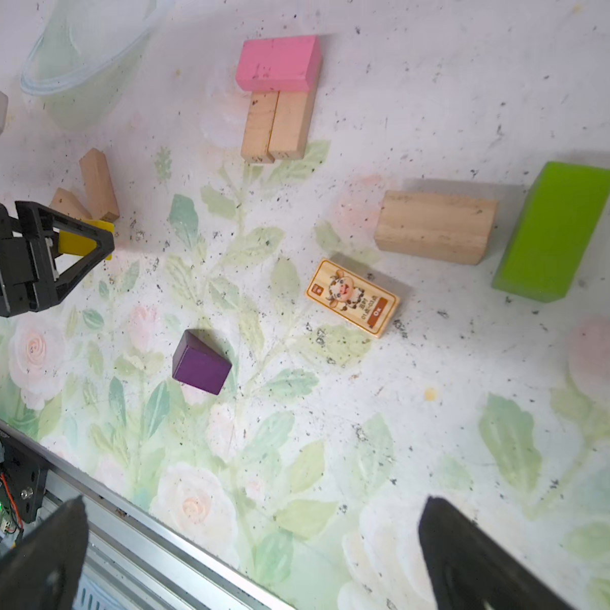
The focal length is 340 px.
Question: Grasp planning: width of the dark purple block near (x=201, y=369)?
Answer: 0.033 m

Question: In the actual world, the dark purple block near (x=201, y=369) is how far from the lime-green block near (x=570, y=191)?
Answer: 0.249 m

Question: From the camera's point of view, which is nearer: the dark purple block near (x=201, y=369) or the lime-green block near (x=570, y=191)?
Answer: The lime-green block

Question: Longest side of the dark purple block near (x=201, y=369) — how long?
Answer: 0.046 m

